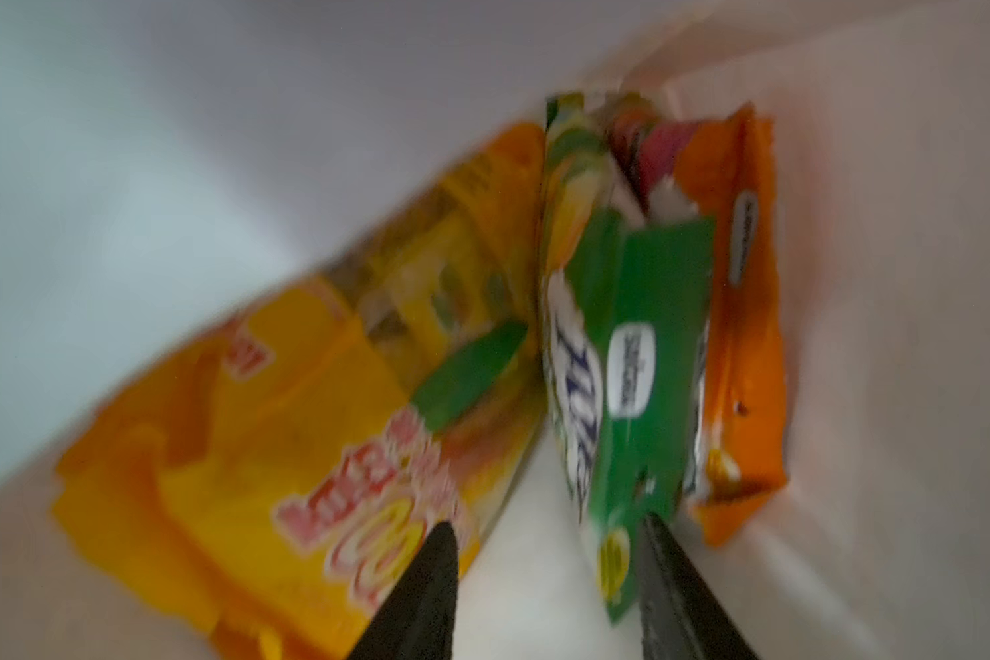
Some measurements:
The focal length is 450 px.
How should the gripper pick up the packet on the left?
Pinch it gently, without crushing
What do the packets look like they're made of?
They seem to be made of thin, flexible plastic film.
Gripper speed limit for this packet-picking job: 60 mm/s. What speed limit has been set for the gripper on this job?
The gripper's speed limit is 60 mm/s.
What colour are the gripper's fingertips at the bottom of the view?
Black
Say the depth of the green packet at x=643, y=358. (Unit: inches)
4.9 in.
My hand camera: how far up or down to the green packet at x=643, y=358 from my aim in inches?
0.5 in up.
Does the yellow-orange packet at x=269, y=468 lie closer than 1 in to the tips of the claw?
No.
